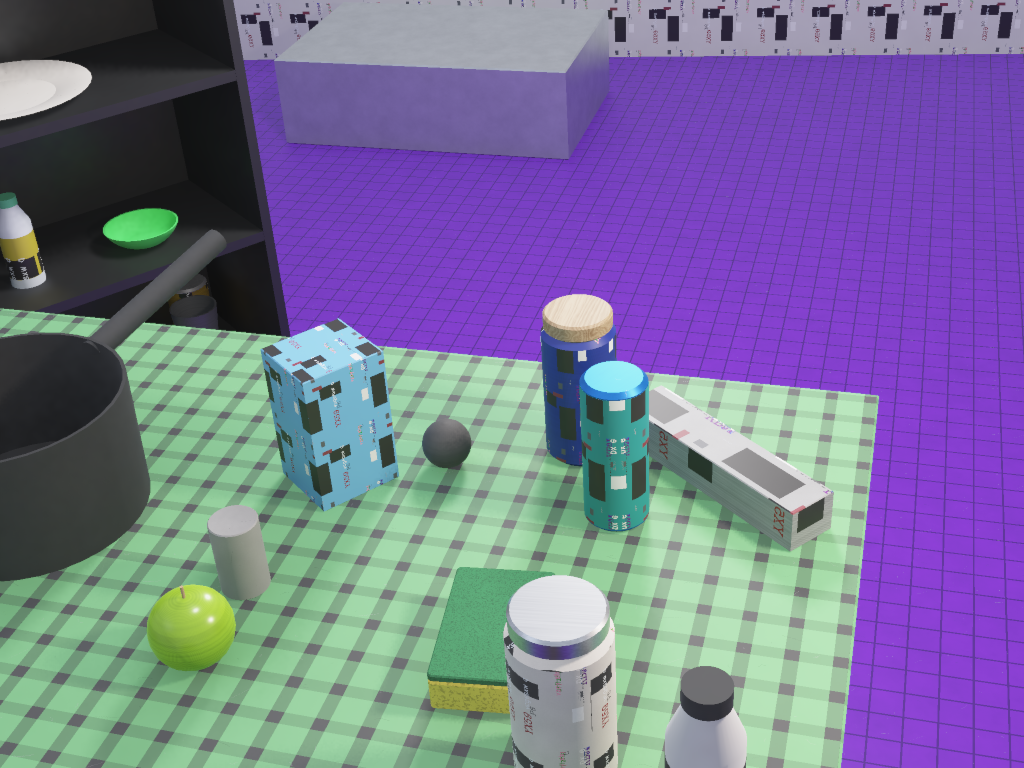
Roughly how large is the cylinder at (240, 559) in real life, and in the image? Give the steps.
Real size ≈ 7.3 cm
Endpoints: (229, 506), (248, 598)
Size in the image = √((248 - 229)² + (598 - 506)²) = 94 px
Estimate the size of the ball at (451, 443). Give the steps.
Real size ≈ 4.2 cm
Endpoints: (422, 443), (471, 443)
Size in the image = 471 - 422 = 49 px
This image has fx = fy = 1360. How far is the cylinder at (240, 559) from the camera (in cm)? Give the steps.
Depth = focal length × real size / size in the image = 1360 × 7.3 / 94 = 105.6 cm
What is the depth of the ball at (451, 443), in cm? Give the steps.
Depth = focal length × real size / size in the image = 1360 × 4.2 / 49 = 116.6 cm
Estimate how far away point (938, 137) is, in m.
3.776
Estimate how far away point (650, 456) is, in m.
1.177
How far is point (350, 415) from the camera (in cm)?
111.3
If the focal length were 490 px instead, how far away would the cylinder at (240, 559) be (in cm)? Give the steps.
Depth = focal length × real size / size in the image = 490 × 7.3 / 94 = 38.1 cm
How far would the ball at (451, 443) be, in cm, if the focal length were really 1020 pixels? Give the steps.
Depth = focal length × real size / size in the image = 1020 × 4.2 / 49 = 87.4 cm
